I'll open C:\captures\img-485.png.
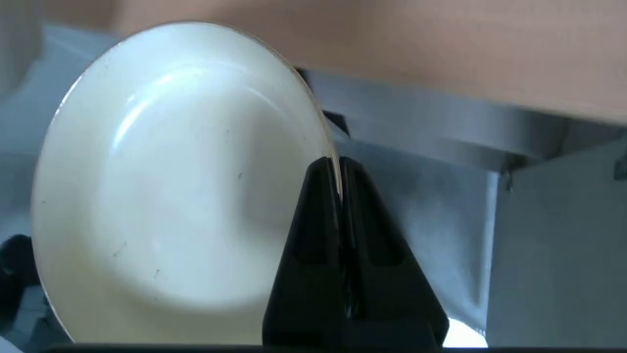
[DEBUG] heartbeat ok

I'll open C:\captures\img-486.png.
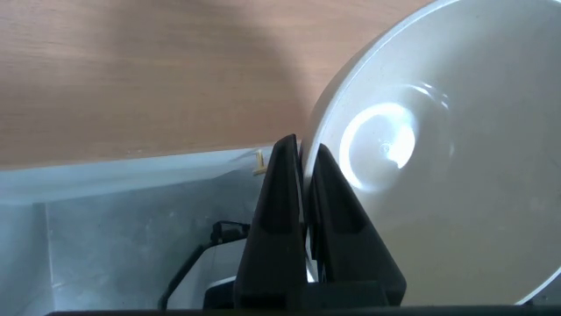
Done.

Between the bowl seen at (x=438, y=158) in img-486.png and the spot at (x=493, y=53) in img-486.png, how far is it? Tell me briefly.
Looks like 6.3 centimetres.
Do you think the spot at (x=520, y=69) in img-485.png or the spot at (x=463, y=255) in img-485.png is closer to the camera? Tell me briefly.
The spot at (x=520, y=69) in img-485.png.
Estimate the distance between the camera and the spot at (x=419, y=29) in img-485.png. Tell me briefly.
Maybe 19.5 centimetres.
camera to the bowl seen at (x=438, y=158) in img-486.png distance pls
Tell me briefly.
Estimated at 17.8 centimetres.
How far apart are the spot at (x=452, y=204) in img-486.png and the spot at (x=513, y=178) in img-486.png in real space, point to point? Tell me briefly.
Close to 3.4 centimetres.
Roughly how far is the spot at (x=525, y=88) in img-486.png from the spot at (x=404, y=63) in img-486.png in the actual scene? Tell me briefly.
6.6 centimetres
